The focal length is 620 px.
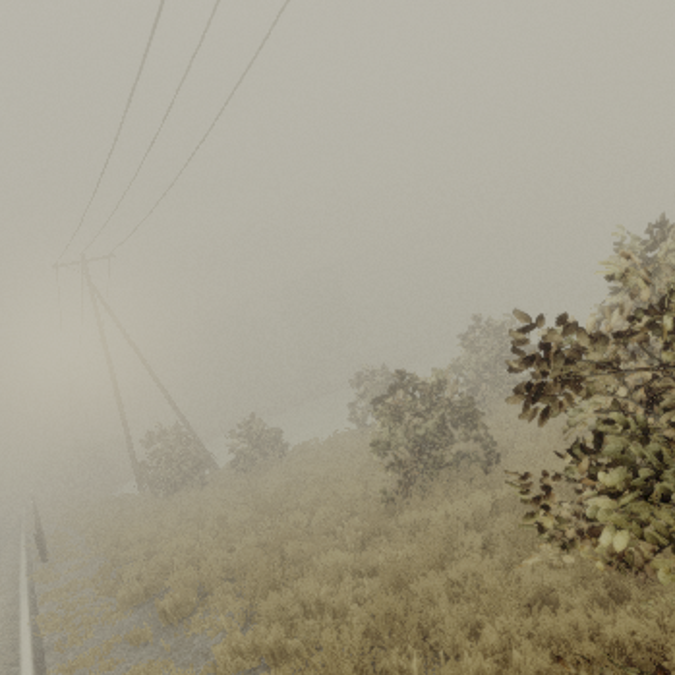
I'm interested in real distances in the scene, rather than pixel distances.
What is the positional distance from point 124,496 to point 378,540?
22.6m

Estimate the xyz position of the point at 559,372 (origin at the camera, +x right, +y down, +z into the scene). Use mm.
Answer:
(1538, 236, 4401)

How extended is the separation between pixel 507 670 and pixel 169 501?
17657 mm

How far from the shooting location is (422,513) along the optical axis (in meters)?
10.6

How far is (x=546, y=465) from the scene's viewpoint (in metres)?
11.1

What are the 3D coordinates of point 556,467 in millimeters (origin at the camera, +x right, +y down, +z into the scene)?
(3424, 2028, 10097)

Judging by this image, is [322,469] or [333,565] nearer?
[333,565]

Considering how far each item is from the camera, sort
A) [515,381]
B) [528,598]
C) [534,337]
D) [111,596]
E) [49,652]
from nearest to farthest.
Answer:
[528,598]
[49,652]
[111,596]
[515,381]
[534,337]

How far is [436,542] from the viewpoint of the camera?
29.5 feet

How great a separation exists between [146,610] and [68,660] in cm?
181

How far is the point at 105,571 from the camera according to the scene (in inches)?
554

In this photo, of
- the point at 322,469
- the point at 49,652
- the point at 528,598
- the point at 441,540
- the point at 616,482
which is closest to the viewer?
the point at 616,482

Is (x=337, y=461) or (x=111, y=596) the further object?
(x=337, y=461)

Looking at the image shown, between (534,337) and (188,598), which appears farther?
(534,337)

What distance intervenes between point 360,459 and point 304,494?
2.57 metres

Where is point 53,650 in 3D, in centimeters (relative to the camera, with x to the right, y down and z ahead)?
(-507, 554, 1124)

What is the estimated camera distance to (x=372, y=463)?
16.2m

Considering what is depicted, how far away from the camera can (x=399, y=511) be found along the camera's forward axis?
12035mm

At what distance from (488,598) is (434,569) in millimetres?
1611

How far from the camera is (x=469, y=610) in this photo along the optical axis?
269 inches

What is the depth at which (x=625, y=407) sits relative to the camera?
553 centimetres
